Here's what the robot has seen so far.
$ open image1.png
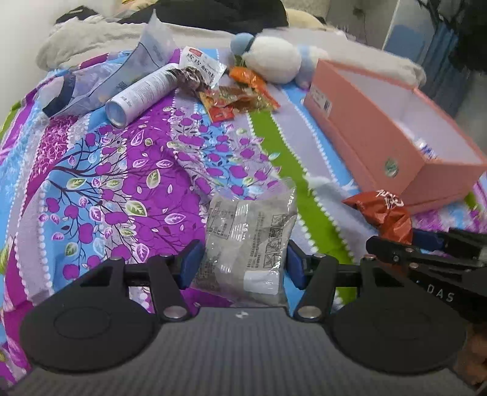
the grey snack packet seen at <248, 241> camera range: 146 millimeters
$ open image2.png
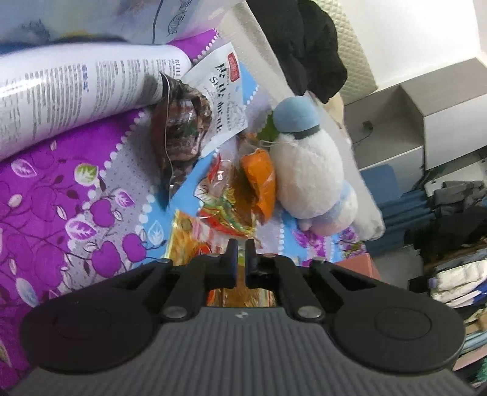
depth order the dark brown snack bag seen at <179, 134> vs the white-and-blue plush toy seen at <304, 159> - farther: the white-and-blue plush toy
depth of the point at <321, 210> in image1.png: 285 millimeters
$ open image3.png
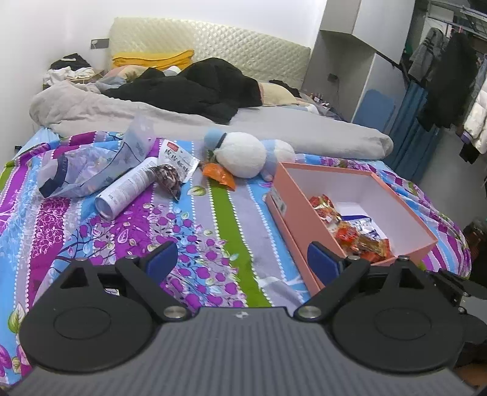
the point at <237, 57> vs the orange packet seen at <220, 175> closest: the orange packet seen at <220, 175>
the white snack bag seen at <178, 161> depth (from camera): 580 millimeters
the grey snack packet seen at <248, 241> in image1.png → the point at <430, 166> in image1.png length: 232 millimeters
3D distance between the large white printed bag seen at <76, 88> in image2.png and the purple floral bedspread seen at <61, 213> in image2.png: 74 millimeters
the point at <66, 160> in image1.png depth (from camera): 237 millimeters
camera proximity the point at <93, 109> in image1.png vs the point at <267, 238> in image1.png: the point at <267, 238> in image1.png
